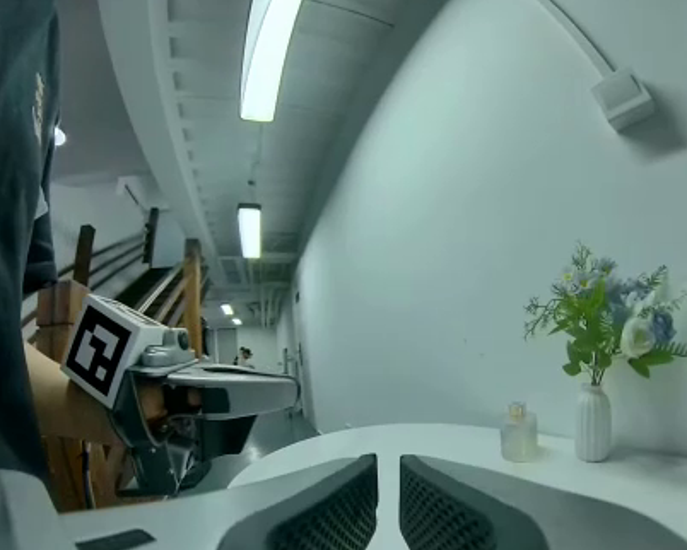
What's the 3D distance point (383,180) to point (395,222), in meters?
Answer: Somewhere around 0.274m.
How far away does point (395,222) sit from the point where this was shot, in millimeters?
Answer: Depth: 1107mm.
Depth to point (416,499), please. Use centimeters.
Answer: Estimated at 6.8cm.
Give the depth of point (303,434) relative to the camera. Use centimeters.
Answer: 278.6cm.
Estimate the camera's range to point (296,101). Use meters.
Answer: Depth: 1.902m.
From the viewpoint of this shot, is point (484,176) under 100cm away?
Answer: yes
